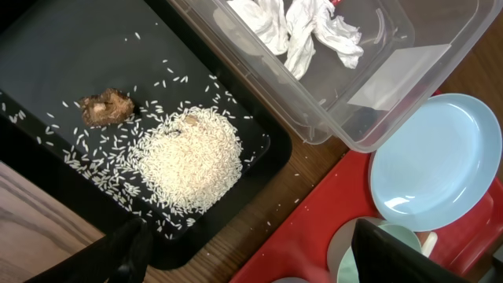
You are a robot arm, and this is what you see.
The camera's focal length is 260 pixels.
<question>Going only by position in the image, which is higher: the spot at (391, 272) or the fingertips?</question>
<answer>the fingertips</answer>
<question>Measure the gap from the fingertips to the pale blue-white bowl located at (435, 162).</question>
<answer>around 359 mm</answer>
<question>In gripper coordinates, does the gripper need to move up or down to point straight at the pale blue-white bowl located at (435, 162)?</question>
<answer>down</answer>
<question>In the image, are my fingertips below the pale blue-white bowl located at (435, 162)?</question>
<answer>yes</answer>
